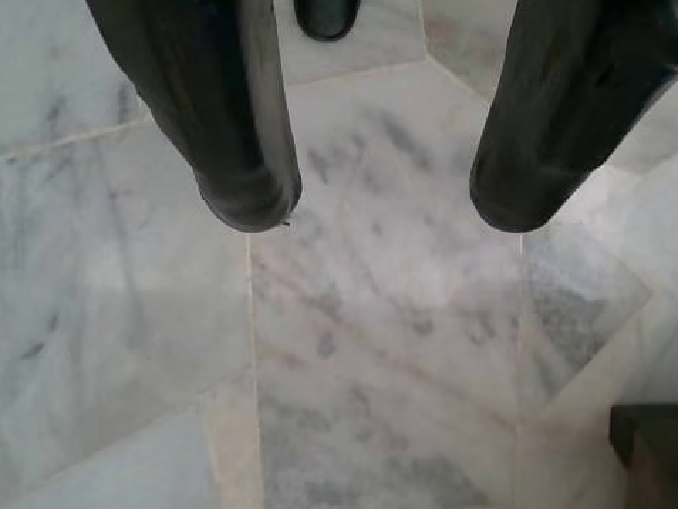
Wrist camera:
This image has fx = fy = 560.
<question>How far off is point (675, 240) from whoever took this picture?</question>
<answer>Roughly 654 millimetres.</answer>
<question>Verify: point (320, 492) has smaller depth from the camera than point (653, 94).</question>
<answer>No.</answer>
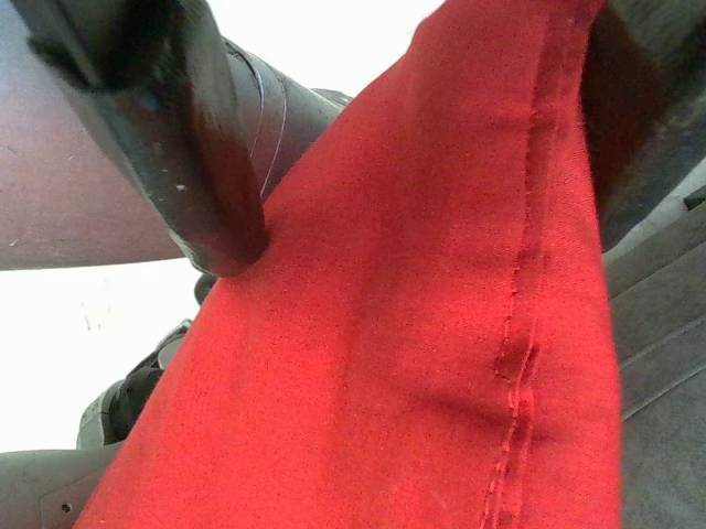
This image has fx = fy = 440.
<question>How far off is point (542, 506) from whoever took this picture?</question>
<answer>Roughly 57 millimetres.</answer>
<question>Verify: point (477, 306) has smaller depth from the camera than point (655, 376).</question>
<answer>Yes.</answer>
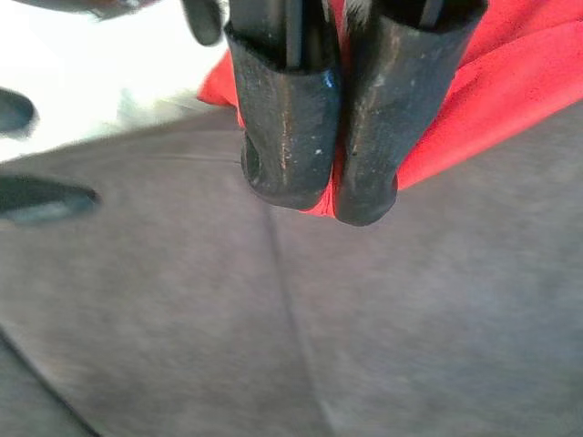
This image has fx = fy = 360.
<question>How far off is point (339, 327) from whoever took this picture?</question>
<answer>Roughly 425 millimetres.</answer>
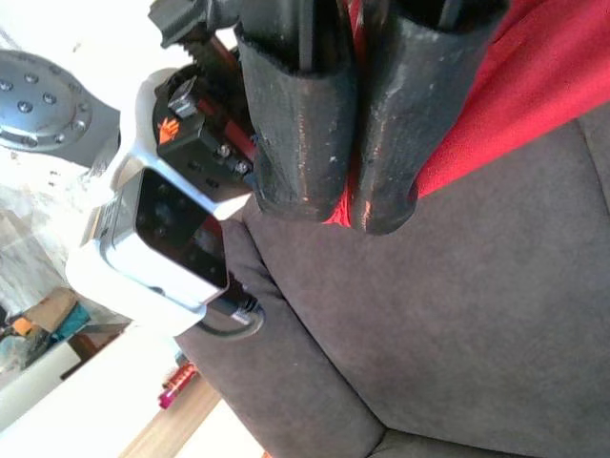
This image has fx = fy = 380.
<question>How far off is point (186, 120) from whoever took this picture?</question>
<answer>Roughly 140 millimetres.</answer>
